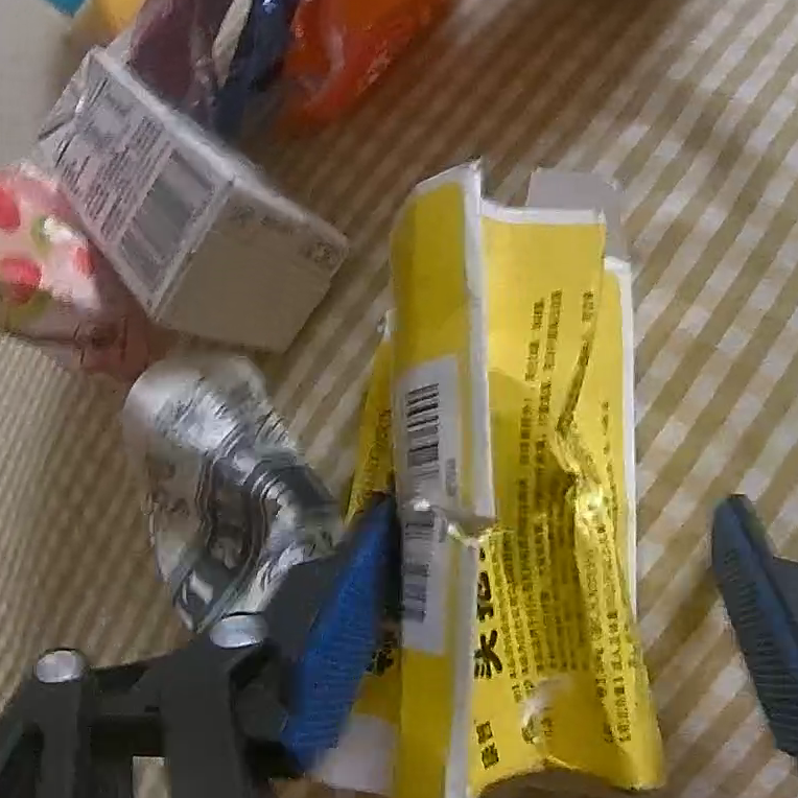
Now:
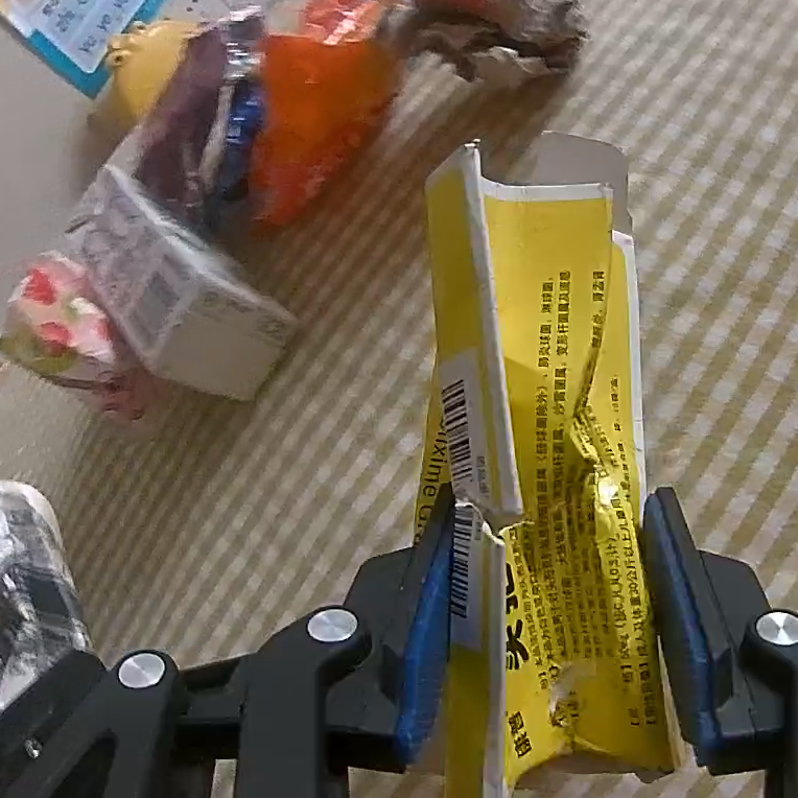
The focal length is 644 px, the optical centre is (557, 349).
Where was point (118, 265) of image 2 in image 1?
[106, 173]
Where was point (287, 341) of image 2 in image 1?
[337, 271]
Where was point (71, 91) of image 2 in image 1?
[46, 9]
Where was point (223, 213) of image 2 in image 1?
[245, 107]
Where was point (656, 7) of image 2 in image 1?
out of view
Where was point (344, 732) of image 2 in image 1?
on the gripper
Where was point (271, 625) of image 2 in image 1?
hidden
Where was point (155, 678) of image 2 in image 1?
on the gripper
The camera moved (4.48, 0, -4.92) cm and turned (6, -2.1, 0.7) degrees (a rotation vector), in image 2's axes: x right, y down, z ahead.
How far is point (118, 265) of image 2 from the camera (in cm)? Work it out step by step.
In image 1: (106, 173)
Lens distortion: too large to triangulate
Depth ~ 19.3 cm
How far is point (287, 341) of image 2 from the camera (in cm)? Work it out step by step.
In image 1: (337, 271)
Lens distortion: too large to triangulate
Depth ~ 22.3 cm
